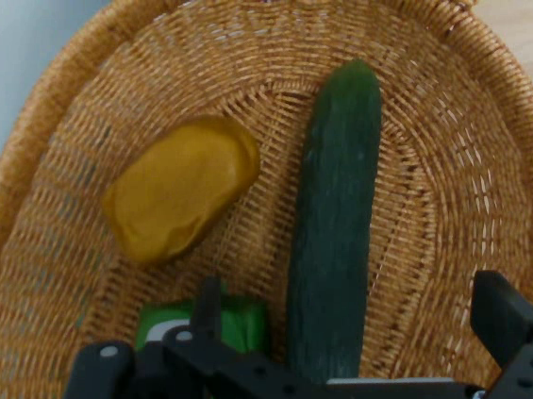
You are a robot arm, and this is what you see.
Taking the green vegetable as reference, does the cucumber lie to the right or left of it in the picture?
right

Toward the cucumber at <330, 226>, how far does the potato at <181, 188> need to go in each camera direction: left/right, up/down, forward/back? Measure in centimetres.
7.4 to the right, 2.0 down, 1.0 back

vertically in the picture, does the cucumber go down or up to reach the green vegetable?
down

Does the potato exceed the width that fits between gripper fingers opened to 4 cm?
yes

